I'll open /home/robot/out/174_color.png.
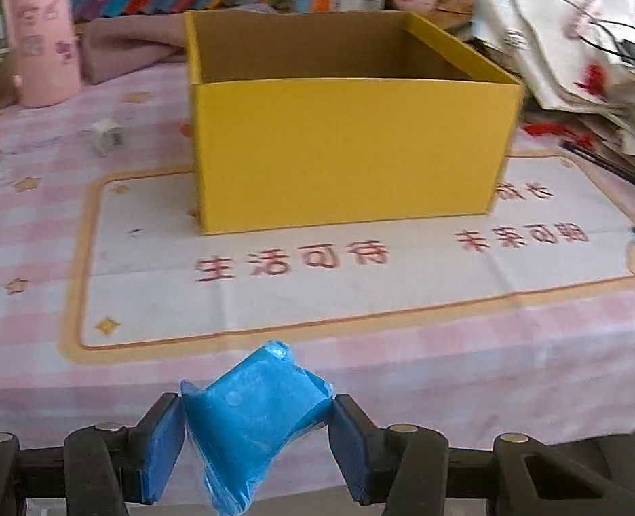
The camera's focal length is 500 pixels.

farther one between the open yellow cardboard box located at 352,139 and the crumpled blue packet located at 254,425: the open yellow cardboard box
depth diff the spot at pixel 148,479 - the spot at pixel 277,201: -27 cm
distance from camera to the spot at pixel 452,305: 33 cm
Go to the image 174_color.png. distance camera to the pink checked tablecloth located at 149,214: 38 cm
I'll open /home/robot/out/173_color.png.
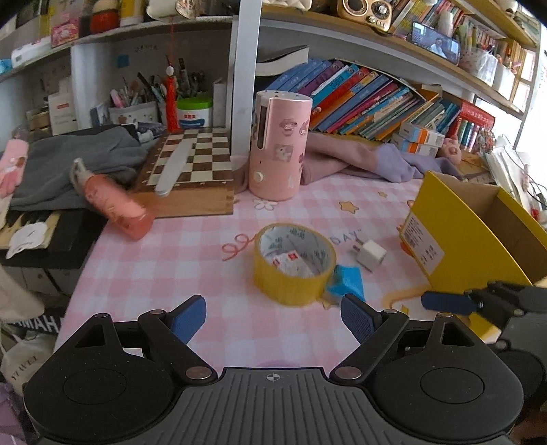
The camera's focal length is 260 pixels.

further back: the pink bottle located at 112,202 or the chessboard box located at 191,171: the chessboard box
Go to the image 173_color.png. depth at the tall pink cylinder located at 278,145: 34 cm
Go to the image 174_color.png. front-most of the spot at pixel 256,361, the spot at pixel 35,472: the spot at pixel 35,472
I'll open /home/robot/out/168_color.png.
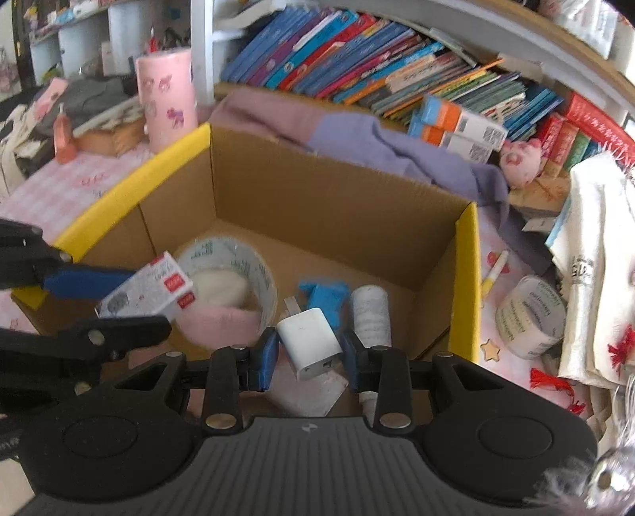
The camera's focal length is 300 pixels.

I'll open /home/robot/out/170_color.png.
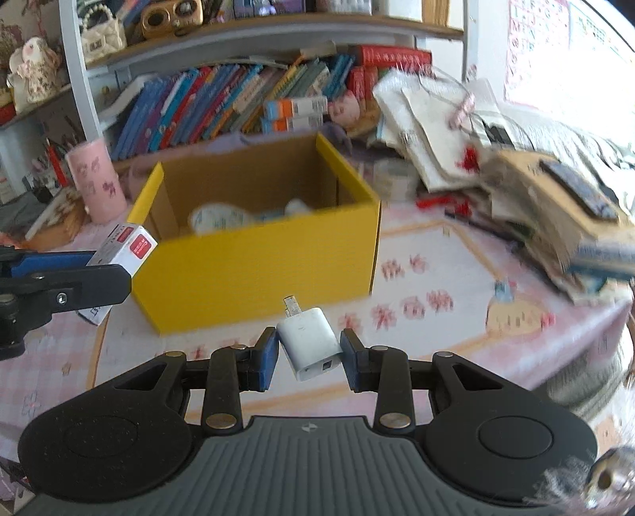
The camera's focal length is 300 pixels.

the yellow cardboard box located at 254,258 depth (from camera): 25 cm
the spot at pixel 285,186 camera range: 43 cm
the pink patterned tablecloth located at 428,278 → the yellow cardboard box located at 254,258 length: 21 cm
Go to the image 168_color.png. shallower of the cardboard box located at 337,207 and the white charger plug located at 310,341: the white charger plug
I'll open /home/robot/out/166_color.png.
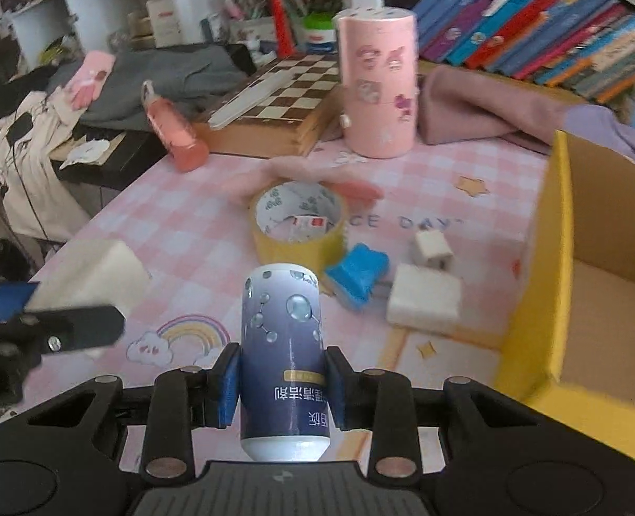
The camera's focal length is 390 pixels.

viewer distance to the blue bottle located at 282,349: 12 cm
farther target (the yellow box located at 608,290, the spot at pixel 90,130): the spot at pixel 90,130
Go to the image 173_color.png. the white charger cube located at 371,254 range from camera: 30 cm
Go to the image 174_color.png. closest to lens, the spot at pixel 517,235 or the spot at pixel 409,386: the spot at pixel 409,386
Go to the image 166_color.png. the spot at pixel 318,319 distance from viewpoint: 13 cm
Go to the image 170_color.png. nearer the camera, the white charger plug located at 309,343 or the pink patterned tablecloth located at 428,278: the white charger plug
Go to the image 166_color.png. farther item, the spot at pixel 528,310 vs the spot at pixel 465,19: the spot at pixel 465,19
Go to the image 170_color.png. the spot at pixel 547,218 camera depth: 31 cm
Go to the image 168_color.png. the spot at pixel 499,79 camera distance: 34 cm
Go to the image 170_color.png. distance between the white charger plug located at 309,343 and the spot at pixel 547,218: 39 cm
